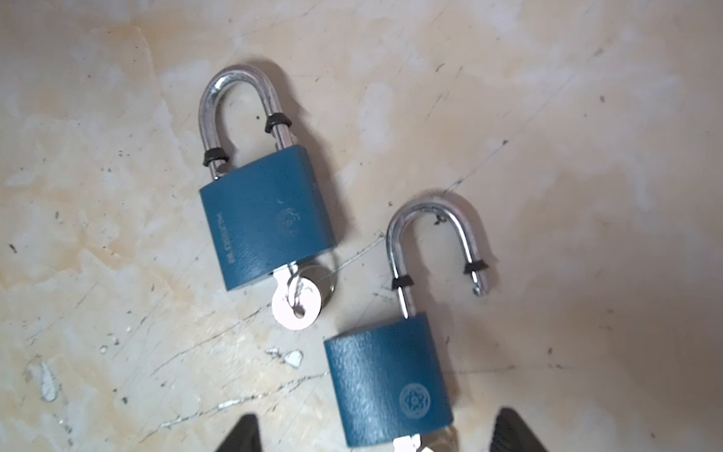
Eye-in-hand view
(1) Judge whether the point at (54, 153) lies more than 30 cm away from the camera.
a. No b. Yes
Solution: a
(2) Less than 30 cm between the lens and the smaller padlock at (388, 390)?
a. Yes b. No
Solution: a
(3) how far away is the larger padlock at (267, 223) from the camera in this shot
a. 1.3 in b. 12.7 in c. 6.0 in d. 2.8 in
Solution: c
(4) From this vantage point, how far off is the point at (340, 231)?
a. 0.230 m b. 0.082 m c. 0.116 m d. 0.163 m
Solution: d
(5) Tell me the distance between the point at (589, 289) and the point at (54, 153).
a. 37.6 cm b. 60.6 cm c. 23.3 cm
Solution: c
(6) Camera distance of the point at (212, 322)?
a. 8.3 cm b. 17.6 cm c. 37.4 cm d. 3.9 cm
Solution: b
